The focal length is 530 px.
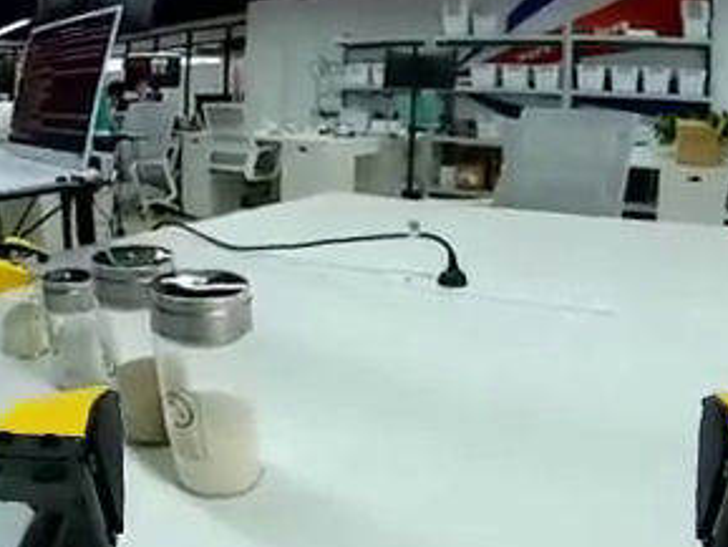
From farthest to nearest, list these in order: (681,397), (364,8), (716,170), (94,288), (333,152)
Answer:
(364,8) > (333,152) > (716,170) > (681,397) > (94,288)

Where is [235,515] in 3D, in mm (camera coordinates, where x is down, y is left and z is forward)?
(135, 71, 266)

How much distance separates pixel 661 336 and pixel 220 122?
3974 mm

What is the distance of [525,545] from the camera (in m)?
0.241

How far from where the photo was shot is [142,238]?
0.842m

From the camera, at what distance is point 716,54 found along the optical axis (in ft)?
12.391

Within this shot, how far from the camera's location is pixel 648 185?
3211 mm

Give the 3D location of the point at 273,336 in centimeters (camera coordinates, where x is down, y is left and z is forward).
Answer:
(6.2, 8.7, 50.6)

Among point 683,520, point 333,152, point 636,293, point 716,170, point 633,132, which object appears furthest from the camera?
point 333,152

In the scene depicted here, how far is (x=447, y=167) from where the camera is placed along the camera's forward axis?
16.975 feet

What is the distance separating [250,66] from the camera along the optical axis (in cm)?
530.6

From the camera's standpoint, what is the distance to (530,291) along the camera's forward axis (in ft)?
2.102

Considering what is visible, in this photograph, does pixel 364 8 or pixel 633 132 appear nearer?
pixel 633 132

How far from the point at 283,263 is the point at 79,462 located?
2.181 feet

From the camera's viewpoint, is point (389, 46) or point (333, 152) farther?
point (389, 46)

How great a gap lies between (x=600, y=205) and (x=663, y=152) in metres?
1.893

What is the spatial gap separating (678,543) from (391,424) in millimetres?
205

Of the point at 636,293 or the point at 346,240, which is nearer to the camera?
the point at 636,293

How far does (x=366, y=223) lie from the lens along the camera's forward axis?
1.044m

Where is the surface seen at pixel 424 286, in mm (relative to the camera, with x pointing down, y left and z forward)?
(16, -75, 663)

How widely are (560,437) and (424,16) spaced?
5.414 metres

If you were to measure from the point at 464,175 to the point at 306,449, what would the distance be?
16.403ft

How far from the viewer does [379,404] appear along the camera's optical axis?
390 millimetres
